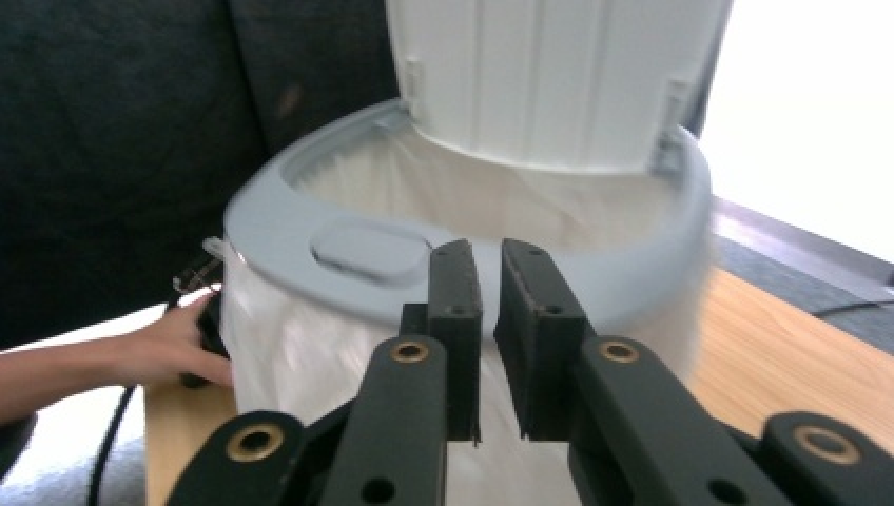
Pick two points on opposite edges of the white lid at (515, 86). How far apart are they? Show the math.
Real size ≈ 15.9 cm
Opposite edges: (401, 86), (696, 86)
Size in the image = 696 - 401 = 295 px
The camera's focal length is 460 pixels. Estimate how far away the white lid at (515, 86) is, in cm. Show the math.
Depth = focal length · real size / size in the image = 460 · 15.9 / 295 = 24.8 cm
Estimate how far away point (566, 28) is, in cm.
22.4
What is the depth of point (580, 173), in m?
0.254
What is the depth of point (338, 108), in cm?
122.3
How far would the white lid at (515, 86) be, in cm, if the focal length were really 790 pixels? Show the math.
Depth = focal length · real size / size in the image = 790 · 15.9 / 295 = 42.6 cm
